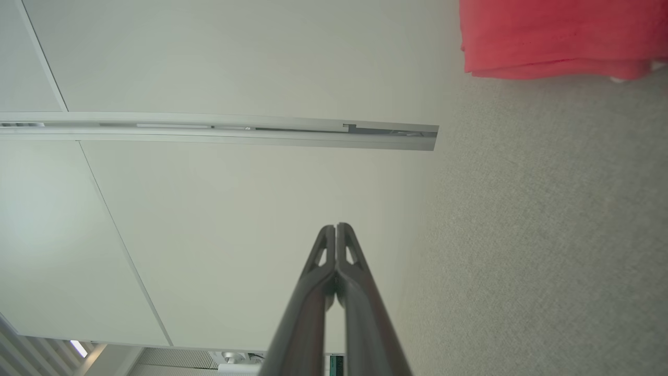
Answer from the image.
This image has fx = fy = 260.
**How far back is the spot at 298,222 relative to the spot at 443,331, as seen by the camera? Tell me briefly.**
My estimate is 537 mm.

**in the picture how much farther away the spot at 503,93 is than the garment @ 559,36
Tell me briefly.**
The gap is 67 mm.

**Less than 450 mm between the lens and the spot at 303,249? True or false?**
false

